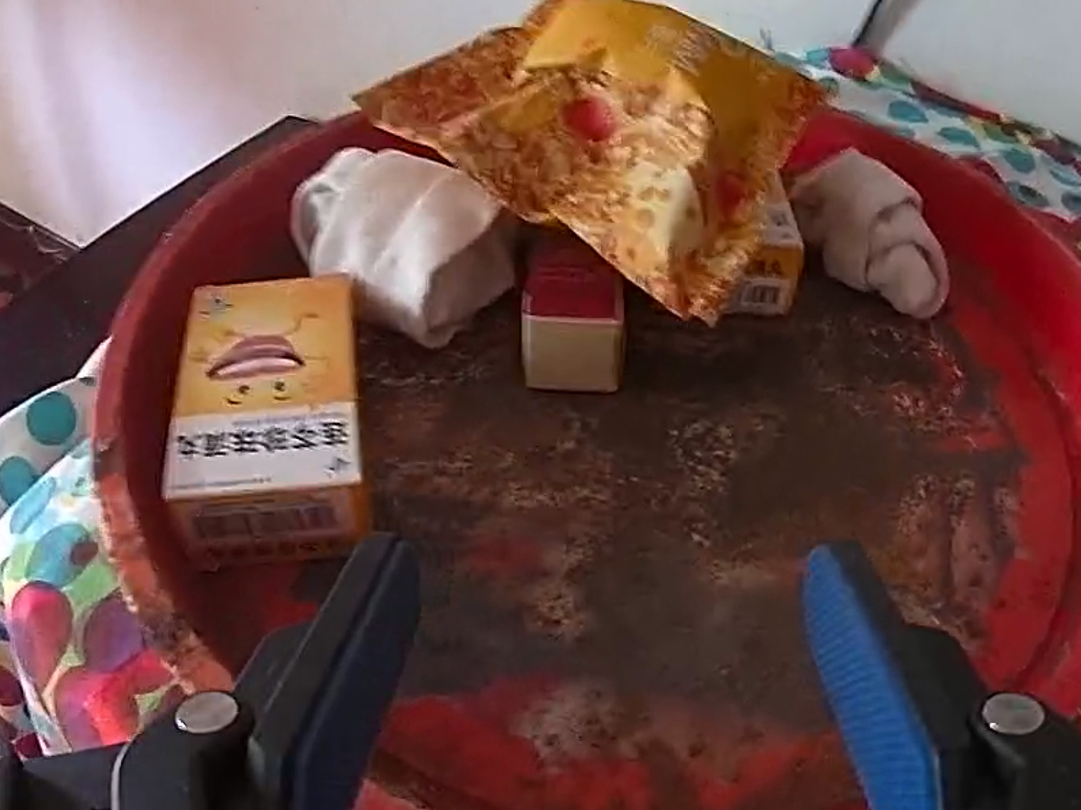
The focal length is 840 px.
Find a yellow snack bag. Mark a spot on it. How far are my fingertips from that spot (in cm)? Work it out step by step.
Where the fingertips would meet: pixel (606, 539), depth ≈ 13.1 cm
Yellow snack bag: pixel (611, 118), depth ≈ 25.6 cm
Ahead = object depth - fingertip depth = 25.6 - 13.1 = 12.5 cm
Right of the fingertips ≈ 0.1 cm
Down from the fingertips ≈ -9.8 cm
Total distance = √(ahead² + right² + down²) = √(12.5² + 0.1² + (-9.8)²) = 15.9 cm
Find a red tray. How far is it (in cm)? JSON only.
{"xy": [611, 726], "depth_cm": 17.5}
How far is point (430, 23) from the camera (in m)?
0.600
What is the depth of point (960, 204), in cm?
31.3
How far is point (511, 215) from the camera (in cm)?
26.9
